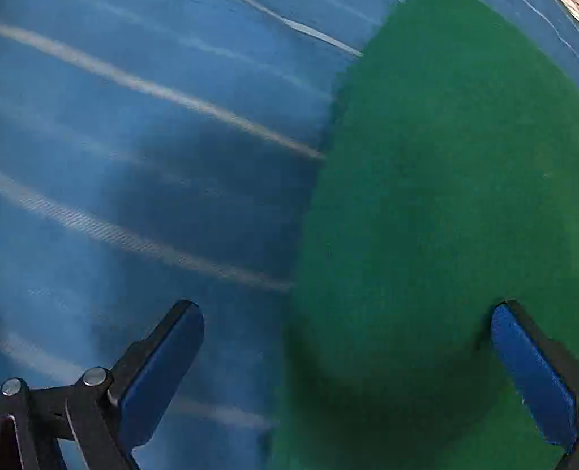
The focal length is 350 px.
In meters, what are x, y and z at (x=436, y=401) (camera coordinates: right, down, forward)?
(0.049, 0.060, 0.106)

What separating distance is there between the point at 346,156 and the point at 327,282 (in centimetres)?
4.2

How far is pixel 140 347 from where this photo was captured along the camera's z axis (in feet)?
0.269

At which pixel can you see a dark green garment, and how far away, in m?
[457, 212], 0.108 m

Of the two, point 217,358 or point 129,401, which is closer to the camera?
point 129,401

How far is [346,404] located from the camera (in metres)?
0.103

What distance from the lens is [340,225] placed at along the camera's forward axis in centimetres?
11.1

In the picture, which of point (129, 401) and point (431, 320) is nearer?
point (129, 401)

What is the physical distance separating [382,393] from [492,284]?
0.054 m

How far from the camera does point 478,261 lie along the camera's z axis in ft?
0.352

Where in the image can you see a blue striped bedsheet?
(117, 70)

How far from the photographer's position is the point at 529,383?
0.242ft

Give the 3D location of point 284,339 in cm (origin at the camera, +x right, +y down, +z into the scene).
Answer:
(-0.2, 3.4, 10.9)

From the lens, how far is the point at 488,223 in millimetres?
109

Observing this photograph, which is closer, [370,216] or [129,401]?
[129,401]

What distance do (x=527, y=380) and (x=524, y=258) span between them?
55 millimetres

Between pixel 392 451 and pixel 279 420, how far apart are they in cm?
4.1

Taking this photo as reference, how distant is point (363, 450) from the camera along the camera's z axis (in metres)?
0.101

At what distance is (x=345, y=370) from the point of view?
0.339ft
